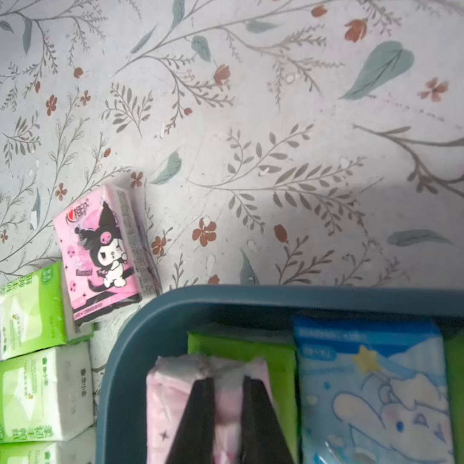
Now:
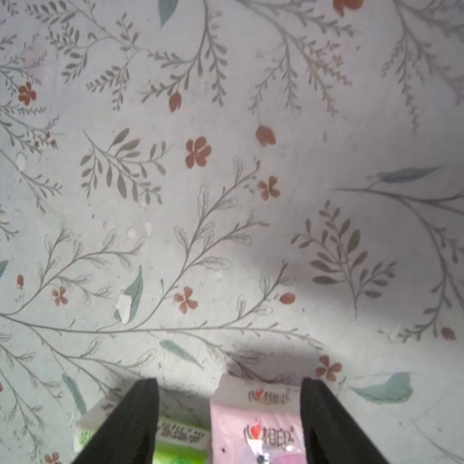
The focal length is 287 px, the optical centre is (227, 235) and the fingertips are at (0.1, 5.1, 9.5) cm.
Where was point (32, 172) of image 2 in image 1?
out of view
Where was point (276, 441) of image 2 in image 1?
[85, 215]
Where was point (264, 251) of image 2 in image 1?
[91, 134]
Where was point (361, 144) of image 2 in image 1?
[120, 42]
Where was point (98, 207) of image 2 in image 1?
[14, 169]
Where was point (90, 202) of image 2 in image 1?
[10, 169]
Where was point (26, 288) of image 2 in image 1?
out of view
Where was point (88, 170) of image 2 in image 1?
[7, 152]
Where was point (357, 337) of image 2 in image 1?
[145, 148]
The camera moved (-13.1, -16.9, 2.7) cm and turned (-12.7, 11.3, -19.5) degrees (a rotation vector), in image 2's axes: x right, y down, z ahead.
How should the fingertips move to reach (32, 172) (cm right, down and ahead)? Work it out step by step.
Same point in image 1: out of view, so can't triangulate
Estimated depth ≈ 19.1 cm
Right of the camera ≈ -13.0 cm
Down from the camera ≈ -3.9 cm
Offset = (right, down, depth) - fingertips = (-13.0, -3.9, 19.1) - (0.1, 5.1, 9.5) = (-13.1, -9.0, 9.6) cm
Between the fingers? no
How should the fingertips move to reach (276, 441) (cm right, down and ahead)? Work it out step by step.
Same point in image 1: (85, 215)
Lens distortion: small
Corrected for the turn = (85, 215) rotated by (12.7, -11.3, 19.5) degrees = (25, 75)
Parallax in y = 75 - 441 = -366 px
Pixels from centre = 75 - 235 = -160 px
Depth = (focal length * move down - pixels from centre * move ahead) / parallax = (287 * (-16.9) - (-160) * 2.7) / (-366) = (-4850.3 - (-432)) / (-366) = -4418.3 / (-366) = 12.1 cm
Right of the camera ≈ 2.1 cm
Down from the camera ≈ 8.1 cm
Offset = (right, down, depth) - fingertips = (2.1, 8.1, 12.1) - (0.1, 5.1, 9.5) = (2.0, 3.0, 2.6) cm
Between the fingers? no
